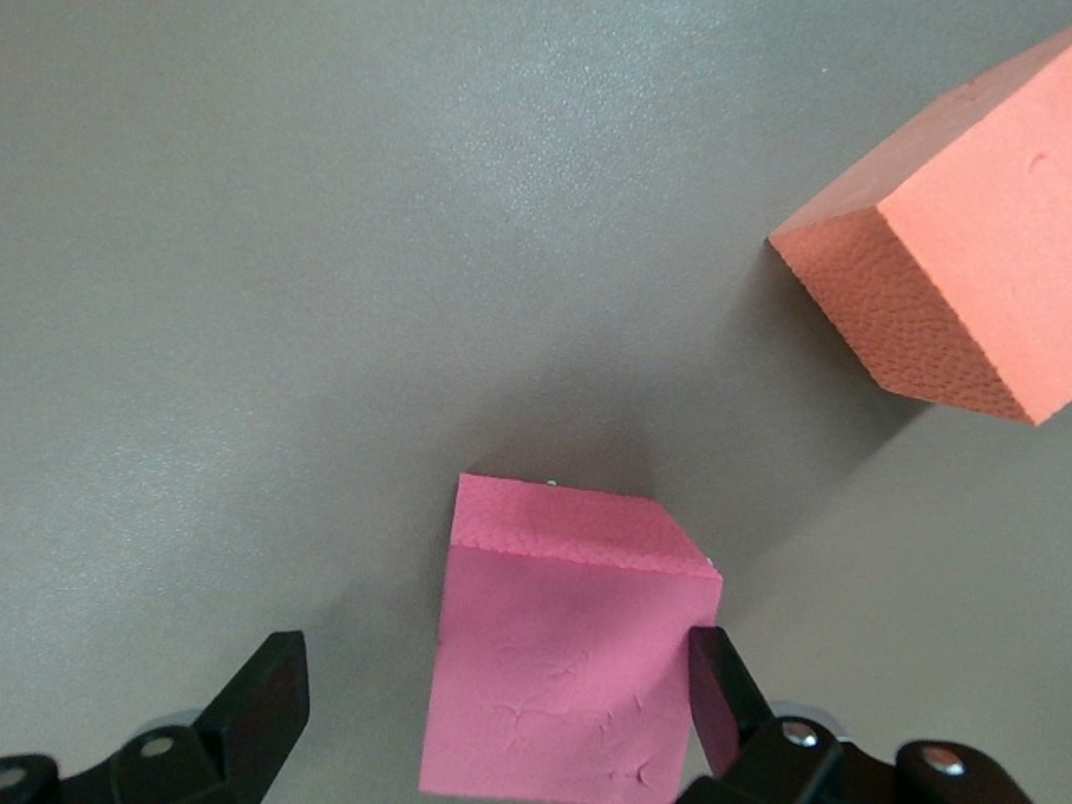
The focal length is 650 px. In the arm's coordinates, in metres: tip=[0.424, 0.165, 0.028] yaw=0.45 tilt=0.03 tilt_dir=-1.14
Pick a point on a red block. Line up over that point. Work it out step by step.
Red block: pixel (570, 672)
Going straight down, the gripper lands at: (497, 640)
Offset right in the image ≈ 0.017 m
Offset up in the image ≈ 0.005 m (as if seen from straight overhead; perspective puts the point's pixel below the landing spot)
Image right, in the arm's axes = (cos(yaw), sin(yaw)) = (cos(0.45), sin(0.45)) = (0.900, 0.435)
Image up, in the arm's axes = (-sin(yaw), cos(yaw)) = (-0.435, 0.900)
Move = offset right × image right + offset up × image up = 0.017 × (0.900, 0.435) + 0.005 × (-0.435, 0.900) = (0.013, 0.012) m
New position = tip + move = (0.424, 0.165) + (0.013, 0.012) = (0.437, 0.177) m
Length of the move = √(0.013² + 0.012²) = 0.018 m
Already lined up (within 0.02 m)? 0.018 < 0.02, so yes
